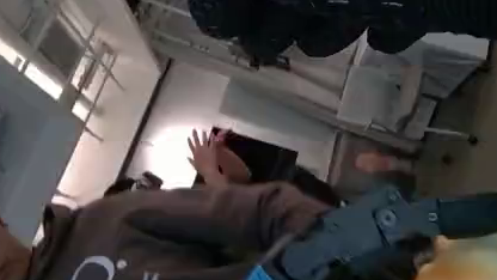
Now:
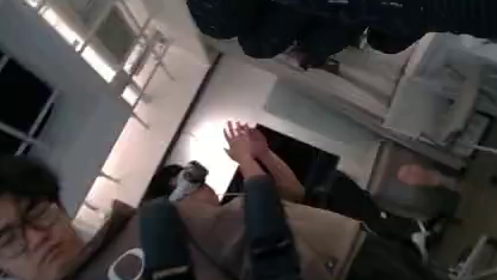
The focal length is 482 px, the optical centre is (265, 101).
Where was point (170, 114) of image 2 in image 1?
[124, 125]
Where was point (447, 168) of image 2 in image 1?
[402, 152]
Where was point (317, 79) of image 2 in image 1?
[269, 77]
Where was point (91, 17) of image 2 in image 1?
[32, 33]
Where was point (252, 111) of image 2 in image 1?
[208, 115]
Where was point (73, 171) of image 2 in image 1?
[26, 193]
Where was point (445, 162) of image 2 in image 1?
[399, 146]
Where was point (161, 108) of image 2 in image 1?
[115, 120]
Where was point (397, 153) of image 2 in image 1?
[353, 143]
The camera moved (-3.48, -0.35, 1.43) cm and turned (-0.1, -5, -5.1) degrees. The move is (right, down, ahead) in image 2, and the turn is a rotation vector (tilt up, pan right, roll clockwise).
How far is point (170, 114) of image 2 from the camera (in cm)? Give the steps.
Same point in image 1: (124, 125)
Lens distortion: small
Without the rotation = (124, 125) rotated by (0.1, 5, 5.1) degrees = (167, 113)
Disparity in x = 167 − 170 = -3 px, too small to triangulate
Estimated depth ≈ 470.7 cm
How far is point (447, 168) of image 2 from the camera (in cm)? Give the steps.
Same point in image 1: (402, 152)
Lens distortion: small
Without the rotation = (402, 152) rotated by (0.1, 5, 5.1) degrees = (443, 167)
Disparity in x = 443 − 447 = -4 px, too small to triangulate
Estimated depth ≈ 390.6 cm
